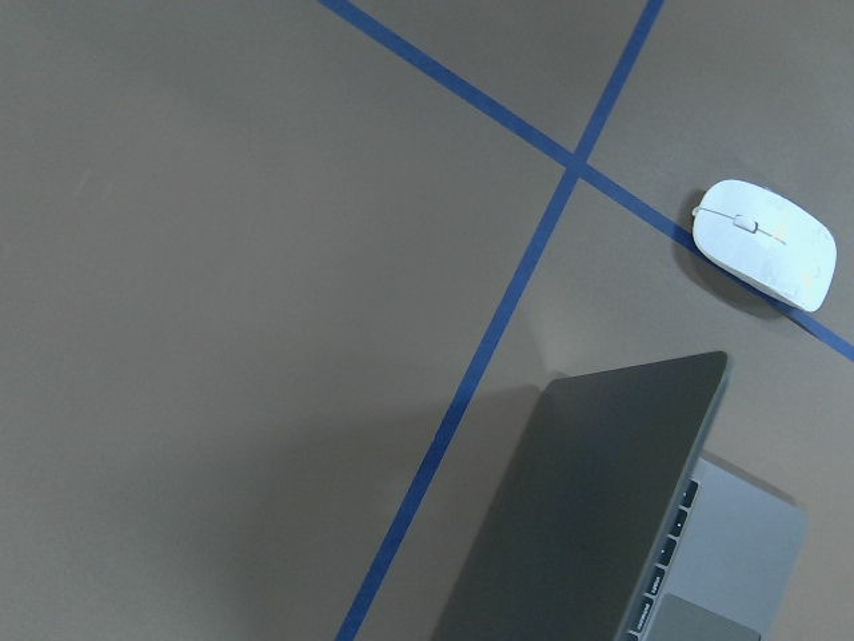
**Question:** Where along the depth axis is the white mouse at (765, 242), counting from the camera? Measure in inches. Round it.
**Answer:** It's about 15 inches away.

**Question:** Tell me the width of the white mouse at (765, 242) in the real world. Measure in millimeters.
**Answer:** I'd say 60 millimeters.

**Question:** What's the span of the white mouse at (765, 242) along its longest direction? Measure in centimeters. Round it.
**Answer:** 10 centimeters.

